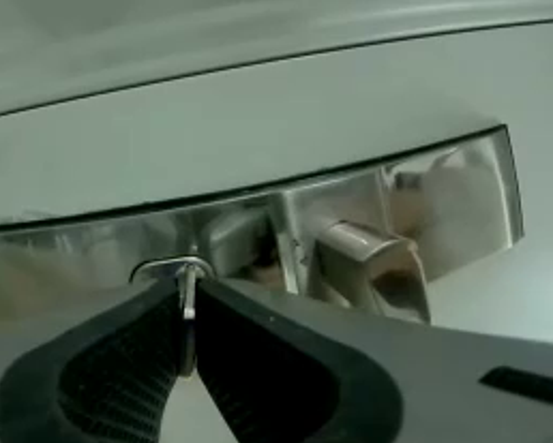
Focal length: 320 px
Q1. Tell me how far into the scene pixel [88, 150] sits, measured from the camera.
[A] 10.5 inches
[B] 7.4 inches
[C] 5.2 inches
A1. [C]

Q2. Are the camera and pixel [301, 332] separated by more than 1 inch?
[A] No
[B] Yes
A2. [B]

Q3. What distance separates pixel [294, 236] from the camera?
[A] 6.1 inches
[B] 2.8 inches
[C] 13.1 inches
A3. [A]

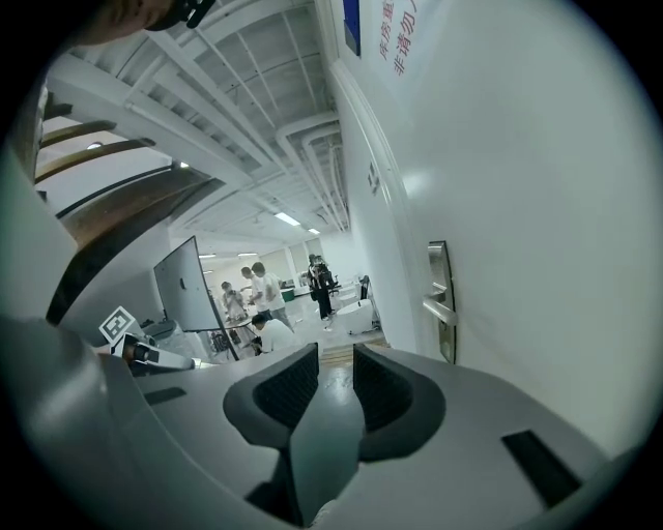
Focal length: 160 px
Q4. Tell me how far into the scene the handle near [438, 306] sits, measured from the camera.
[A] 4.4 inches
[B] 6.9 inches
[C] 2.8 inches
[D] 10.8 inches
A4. [D]

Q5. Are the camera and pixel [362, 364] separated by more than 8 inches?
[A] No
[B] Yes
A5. [A]

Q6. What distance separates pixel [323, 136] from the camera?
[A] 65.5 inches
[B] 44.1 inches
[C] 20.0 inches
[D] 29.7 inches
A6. [B]

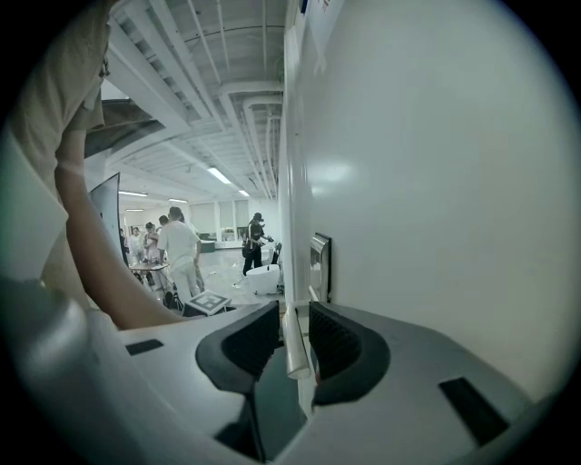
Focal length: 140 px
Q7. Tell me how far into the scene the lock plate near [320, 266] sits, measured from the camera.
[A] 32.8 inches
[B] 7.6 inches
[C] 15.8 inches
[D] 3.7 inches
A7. [B]

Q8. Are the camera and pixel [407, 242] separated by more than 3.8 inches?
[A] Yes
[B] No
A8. [B]

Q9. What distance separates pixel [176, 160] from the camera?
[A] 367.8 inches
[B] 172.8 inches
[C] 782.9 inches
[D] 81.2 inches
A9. [D]

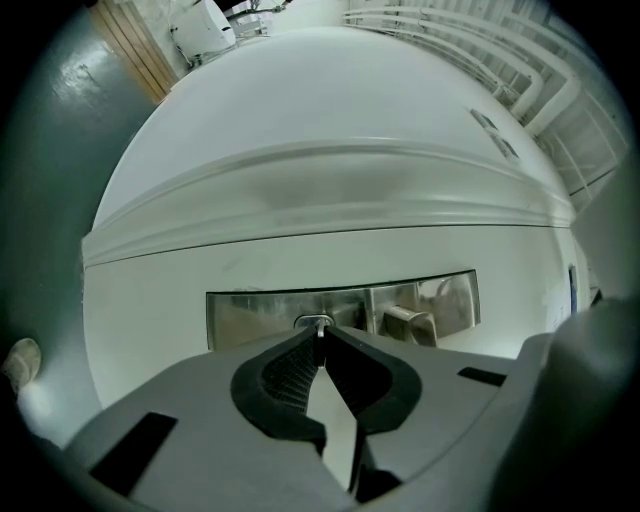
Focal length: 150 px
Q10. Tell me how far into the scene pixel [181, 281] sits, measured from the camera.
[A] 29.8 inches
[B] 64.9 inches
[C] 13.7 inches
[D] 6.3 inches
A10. [D]

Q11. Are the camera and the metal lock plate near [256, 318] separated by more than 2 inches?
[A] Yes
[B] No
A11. [A]

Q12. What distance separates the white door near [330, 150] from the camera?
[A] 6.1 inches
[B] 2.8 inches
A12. [A]

